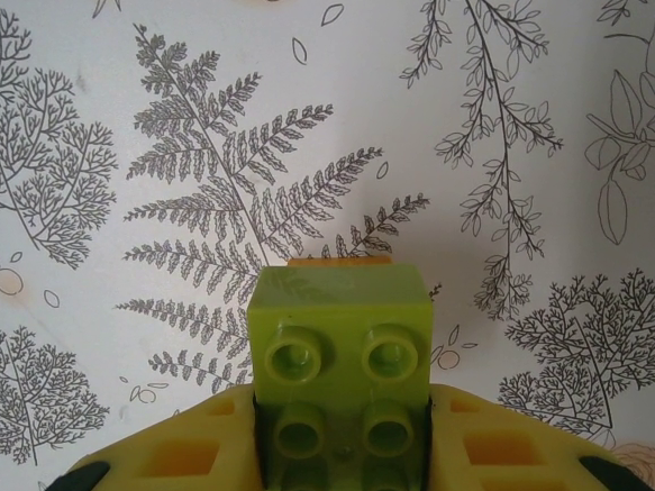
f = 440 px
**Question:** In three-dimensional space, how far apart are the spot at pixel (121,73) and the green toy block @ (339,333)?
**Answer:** 9.3 cm

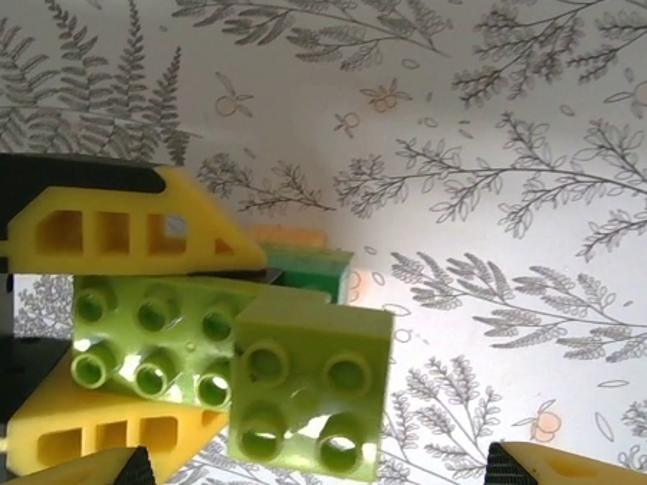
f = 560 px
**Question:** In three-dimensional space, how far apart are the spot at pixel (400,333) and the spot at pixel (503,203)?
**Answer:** 6.7 cm

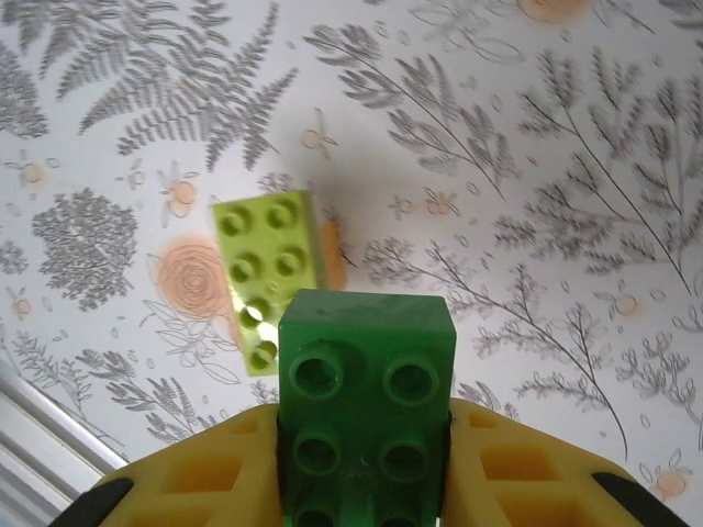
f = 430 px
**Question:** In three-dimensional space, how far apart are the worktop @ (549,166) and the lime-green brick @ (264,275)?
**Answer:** 13.0 cm

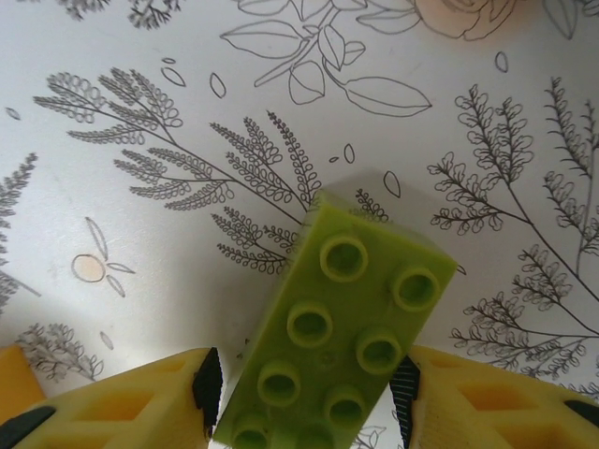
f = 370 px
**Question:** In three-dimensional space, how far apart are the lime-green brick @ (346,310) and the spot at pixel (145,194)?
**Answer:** 5.6 cm

